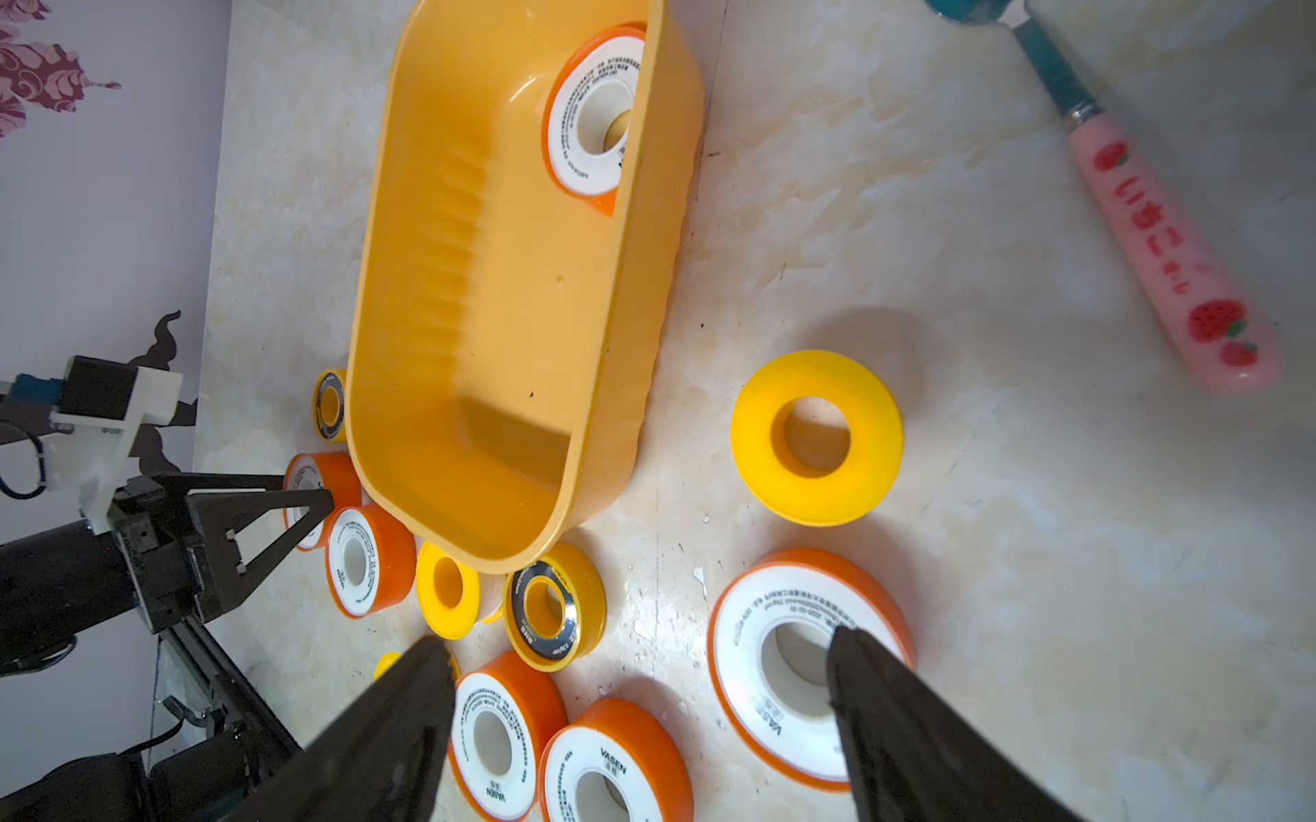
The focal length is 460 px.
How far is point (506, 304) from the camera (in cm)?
28.7
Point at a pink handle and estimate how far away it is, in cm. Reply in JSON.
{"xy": [1153, 235], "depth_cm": 13.1}
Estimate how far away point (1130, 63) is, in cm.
14.2
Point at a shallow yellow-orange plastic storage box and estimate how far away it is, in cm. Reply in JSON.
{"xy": [514, 289], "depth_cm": 28.3}
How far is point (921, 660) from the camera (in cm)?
16.7
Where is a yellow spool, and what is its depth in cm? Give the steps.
Position in the image: (806, 494)
Endpoints: (731, 438), (903, 438)
Size in pixels = 903 - 731 = 172 px
Actual size ≈ 5.8 cm
Depth = focal length · actual size / size in pixels = 460 · 5.8 / 172 = 15.5 cm
